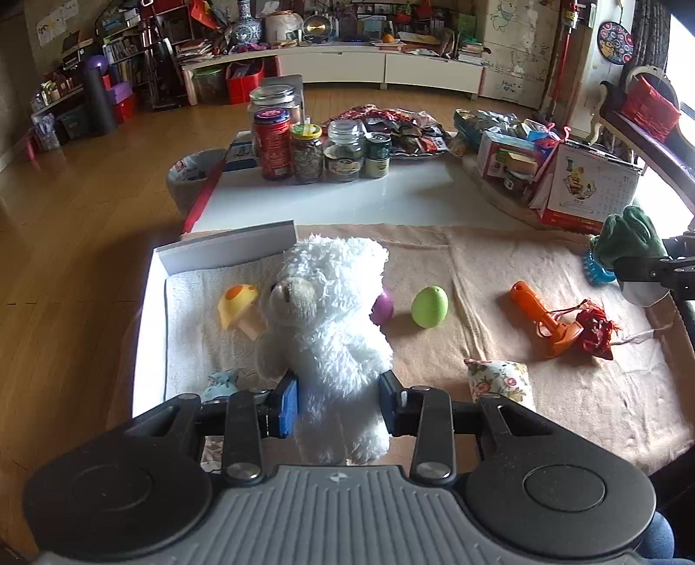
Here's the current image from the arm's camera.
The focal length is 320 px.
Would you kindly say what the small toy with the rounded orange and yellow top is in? The toy with the orange and yellow top is in the white tray lined with pale cloth.
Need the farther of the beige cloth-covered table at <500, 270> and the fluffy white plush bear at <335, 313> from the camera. The beige cloth-covered table
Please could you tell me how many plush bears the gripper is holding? The gripper is holding one plush bear.
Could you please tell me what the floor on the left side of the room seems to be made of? Polished wood
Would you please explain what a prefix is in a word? A prefix is a group of letters added to the start of a word to change its meaning.
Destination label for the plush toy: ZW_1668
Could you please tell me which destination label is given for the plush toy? ZW_1668
